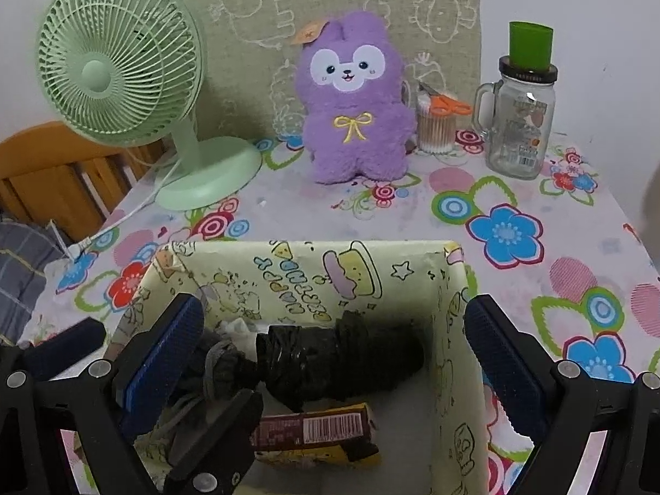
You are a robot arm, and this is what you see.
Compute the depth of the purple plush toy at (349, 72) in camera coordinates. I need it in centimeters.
38 cm
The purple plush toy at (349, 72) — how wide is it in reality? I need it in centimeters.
12 cm
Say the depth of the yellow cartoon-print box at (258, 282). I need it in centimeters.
22 cm
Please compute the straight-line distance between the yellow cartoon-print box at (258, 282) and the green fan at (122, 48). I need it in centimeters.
25 cm
